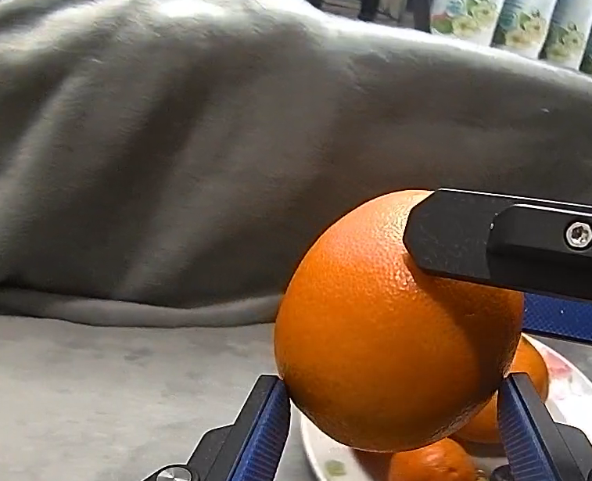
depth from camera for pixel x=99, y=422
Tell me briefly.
Relative to the camera, pixel x=99, y=422 sits at a depth of 235mm.
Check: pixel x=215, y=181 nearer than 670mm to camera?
yes
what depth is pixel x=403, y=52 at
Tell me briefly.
Pixel x=403, y=52 sits 264mm from the camera.
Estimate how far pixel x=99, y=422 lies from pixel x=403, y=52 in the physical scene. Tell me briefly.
The direct distance between pixel x=403, y=52 and pixel x=99, y=422 works out to 271mm.
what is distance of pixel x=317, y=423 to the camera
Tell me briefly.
The distance from the camera to pixel x=317, y=423 is 118mm.
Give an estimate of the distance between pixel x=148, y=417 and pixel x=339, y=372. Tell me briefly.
The Euclidean distance from pixel x=148, y=417 to pixel x=339, y=372 measures 178mm.
